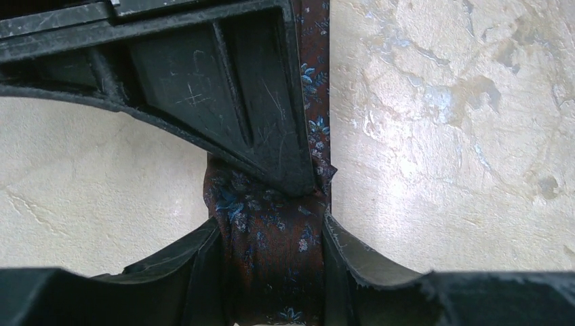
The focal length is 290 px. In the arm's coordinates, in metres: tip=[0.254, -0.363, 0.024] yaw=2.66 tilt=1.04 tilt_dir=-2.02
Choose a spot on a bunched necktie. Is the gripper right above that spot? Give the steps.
Bunched necktie: pixel (271, 271)
Going straight down, the gripper lands at: (276, 212)
Gap right in the picture ≈ 0.001 m
Gap up in the picture ≈ -0.024 m
Picture right, in the arm's axes = (cos(yaw), sin(yaw)) = (cos(2.66), sin(2.66)) = (-0.886, 0.463)
Picture up, in the arm's axes = (-sin(yaw), cos(yaw)) = (-0.463, -0.886)
Move = gap right · picture right + gap up · picture up = 0.001 · (-0.886, 0.463) + (-0.024) · (-0.463, -0.886) = (0.010, 0.022) m
Goal = tip + move = (0.254, -0.363) + (0.010, 0.022) = (0.264, -0.341) m
Distance to move = √(0.010² + 0.022²) = 0.024 m
Lined up (within 0.02 m)? 0.024 ≥ 0.02, so no
